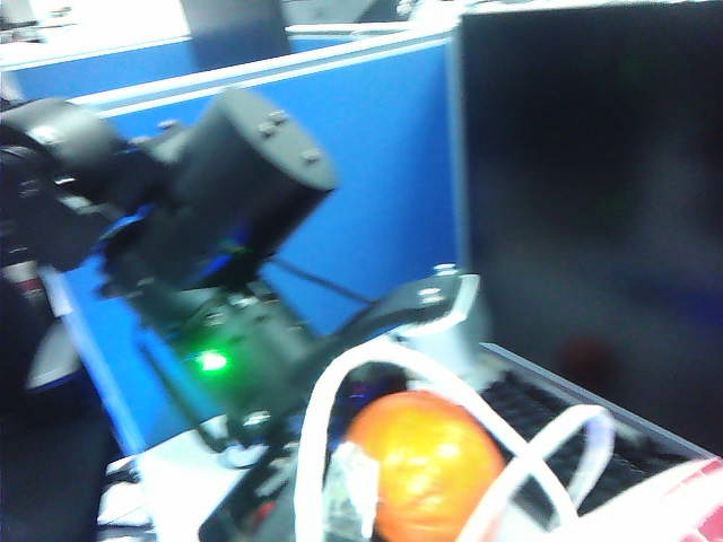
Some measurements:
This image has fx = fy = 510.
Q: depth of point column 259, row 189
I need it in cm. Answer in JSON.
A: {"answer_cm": 20.2}
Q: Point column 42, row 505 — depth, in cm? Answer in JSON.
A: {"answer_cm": 99.6}
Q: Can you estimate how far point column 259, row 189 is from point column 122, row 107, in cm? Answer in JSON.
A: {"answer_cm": 45.1}
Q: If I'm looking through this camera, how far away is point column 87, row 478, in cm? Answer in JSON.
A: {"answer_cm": 104.0}
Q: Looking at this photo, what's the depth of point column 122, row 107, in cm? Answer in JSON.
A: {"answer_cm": 56.5}
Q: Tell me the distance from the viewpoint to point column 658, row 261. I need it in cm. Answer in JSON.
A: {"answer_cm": 40.2}
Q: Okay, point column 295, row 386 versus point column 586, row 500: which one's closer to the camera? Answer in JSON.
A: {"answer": "point column 295, row 386"}
